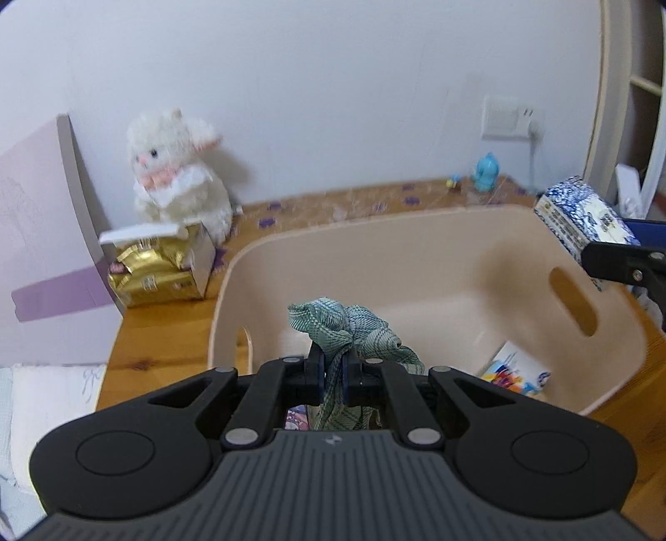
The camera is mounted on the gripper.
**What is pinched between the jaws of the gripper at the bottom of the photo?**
It is holding a crumpled green checked cloth.

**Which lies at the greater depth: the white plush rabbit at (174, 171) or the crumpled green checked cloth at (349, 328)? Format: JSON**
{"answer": "white plush rabbit"}

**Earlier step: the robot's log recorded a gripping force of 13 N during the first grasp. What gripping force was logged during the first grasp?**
The logged gripping force was 13 N.

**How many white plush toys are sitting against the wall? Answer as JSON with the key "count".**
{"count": 1}

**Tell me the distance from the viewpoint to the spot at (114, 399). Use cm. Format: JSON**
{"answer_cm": 26.8}

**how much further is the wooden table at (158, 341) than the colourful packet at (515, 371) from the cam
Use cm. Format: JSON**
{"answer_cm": 8.6}

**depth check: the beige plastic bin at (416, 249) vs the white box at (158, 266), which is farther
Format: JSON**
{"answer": "white box"}

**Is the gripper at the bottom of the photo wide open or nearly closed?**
The gripper is nearly closed.

